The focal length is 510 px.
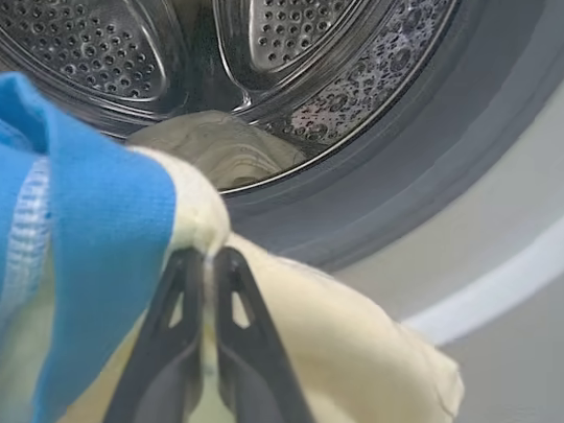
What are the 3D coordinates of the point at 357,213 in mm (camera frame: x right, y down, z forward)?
(38, 2, 275)

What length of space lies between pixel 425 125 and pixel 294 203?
7.9 cm

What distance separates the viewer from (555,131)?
267 millimetres

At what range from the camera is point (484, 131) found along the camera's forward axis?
0.255m

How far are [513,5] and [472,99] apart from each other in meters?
0.043

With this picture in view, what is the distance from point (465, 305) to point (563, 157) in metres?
0.100

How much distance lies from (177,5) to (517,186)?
0.408m

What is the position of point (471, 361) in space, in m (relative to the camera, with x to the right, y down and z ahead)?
(0.119, 0.097, 0.346)

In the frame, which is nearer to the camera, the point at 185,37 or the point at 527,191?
the point at 527,191

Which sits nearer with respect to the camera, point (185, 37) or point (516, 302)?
point (516, 302)

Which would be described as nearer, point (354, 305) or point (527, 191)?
point (354, 305)

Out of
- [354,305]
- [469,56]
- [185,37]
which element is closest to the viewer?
[354,305]

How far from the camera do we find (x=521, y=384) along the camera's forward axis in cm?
38.2

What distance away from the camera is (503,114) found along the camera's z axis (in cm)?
25.1

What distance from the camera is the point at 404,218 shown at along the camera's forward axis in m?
0.277

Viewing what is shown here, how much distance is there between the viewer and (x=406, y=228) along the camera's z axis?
0.284 m

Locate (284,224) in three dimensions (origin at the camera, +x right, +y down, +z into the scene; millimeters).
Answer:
(1, 8, 288)

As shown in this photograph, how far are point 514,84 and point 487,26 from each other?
29 mm

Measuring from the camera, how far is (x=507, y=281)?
31.6cm

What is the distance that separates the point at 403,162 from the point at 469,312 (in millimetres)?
109

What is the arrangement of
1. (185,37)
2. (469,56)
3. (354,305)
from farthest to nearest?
(185,37) > (469,56) > (354,305)

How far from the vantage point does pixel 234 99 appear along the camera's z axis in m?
0.601

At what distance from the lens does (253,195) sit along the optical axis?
0.310 m
